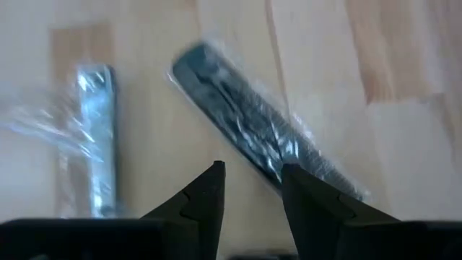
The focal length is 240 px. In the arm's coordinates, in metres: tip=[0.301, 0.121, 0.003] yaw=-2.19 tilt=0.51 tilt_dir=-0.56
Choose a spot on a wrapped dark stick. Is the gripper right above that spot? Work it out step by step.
Wrapped dark stick: at (263, 145)
Where the gripper would land: (251, 170)
Offset right in the image ≈ 0.007 m
Offset up in the image ≈ 0.013 m
Image right, in the arm's axes = (cos(yaw), sin(yaw)) = (cos(-2.19), sin(-2.19)) = (-0.580, -0.814)
Image up, in the arm's axes = (-sin(yaw), cos(yaw)) = (0.814, -0.580)
Move = offset right × image right + offset up × image up = 0.007 × (-0.580, -0.814) + 0.013 × (0.814, -0.580) = (0.007, -0.013) m
Goal = tip + move = (0.301, 0.121) + (0.007, -0.013) = (0.308, 0.108) m
Length of the move = √(0.007² + (-0.013)²) = 0.015 m
Lined up (within 0.02 m)? 0.015 < 0.02, so yes
